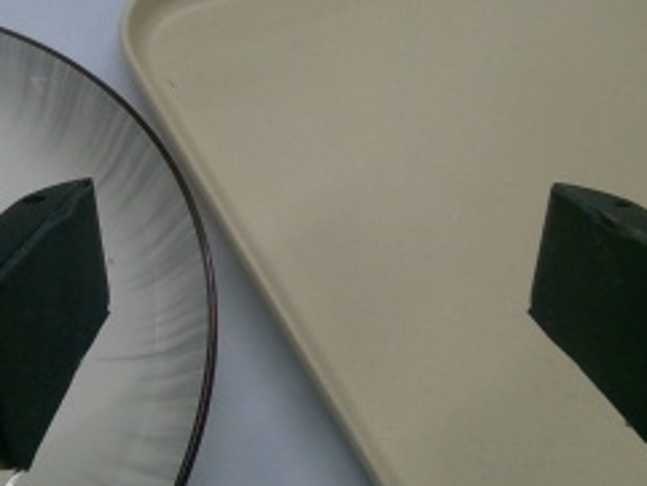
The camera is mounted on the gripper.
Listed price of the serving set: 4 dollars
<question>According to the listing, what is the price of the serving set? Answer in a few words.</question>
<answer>4 dollars</answer>
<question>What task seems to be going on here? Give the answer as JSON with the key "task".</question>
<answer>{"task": "moving an open gripper over tableware, with nothing held; the exact goal is unclear"}</answer>
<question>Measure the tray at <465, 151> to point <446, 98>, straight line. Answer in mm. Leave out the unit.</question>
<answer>25</answer>
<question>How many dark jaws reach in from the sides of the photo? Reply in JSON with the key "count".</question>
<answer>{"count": 2}</answer>
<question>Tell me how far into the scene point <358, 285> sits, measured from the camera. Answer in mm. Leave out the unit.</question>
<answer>181</answer>
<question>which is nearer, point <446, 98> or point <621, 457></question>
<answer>point <621, 457></answer>
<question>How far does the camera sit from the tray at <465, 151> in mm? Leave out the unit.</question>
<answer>216</answer>
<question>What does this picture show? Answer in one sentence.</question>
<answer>Two dark gripper fingers are held open above a beige tray with a rounded corner and a round, dark-rimmed, greyish-white plate-like object on a pale surface.</answer>
